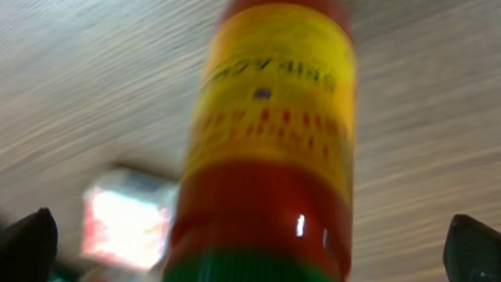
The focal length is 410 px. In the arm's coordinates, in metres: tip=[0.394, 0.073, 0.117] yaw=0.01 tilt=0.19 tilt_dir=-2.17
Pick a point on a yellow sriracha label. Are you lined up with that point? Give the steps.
Yellow sriracha label: at (274, 106)
Going straight down, the gripper lands at: (250, 227)
Offset right in the image: about 0.003 m
Offset up in the image: about 0.008 m
Image right, in the arm's axes = (cos(yaw), sin(yaw)) = (cos(0.01), sin(0.01)) = (1.000, 0.010)
Image up, in the arm's axes = (-sin(yaw), cos(yaw)) = (-0.010, 1.000)
Move = offset right * image right + offset up * image up = 0.003 * (1.000, 0.010) + 0.008 * (-0.010, 1.000) = (0.003, 0.008) m
New position = tip + move = (0.394, 0.073) + (0.003, 0.008) = (0.397, 0.081) m
Distance to move = sqrt(0.003^2 + 0.008^2) = 0.009 m
Lined up (within 0.02 m)? 0.009 < 0.02, so yes
